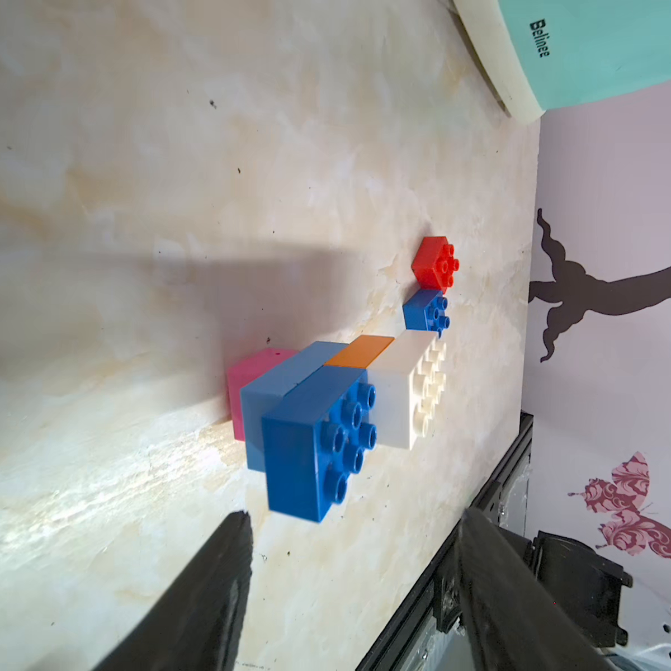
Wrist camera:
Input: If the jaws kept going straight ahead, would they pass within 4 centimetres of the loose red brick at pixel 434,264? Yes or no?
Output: No.
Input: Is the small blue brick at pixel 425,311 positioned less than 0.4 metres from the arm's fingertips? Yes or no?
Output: Yes.
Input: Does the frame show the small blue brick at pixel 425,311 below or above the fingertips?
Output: Above.
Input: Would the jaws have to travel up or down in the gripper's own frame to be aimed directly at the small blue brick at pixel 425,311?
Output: down
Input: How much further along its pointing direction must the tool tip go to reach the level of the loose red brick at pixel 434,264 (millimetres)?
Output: 209
